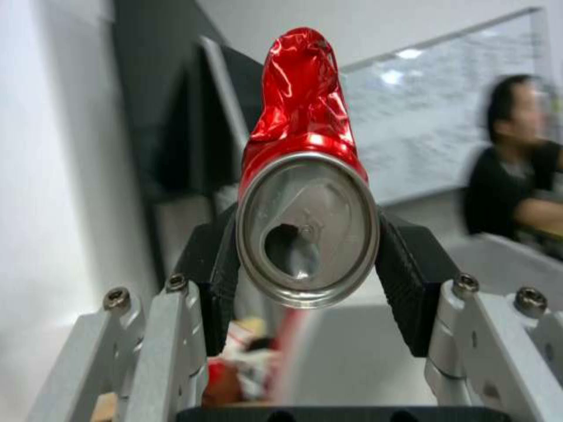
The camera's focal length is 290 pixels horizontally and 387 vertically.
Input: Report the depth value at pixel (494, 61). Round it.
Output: Around 2.04 m
